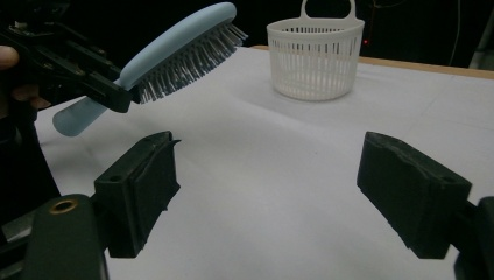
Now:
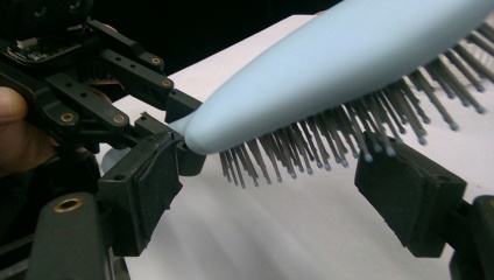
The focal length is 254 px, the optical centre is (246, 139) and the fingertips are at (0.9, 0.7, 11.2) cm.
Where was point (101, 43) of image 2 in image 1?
[66, 36]
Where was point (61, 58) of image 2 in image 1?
[41, 38]
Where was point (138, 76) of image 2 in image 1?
[89, 56]
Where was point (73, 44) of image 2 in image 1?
[49, 32]
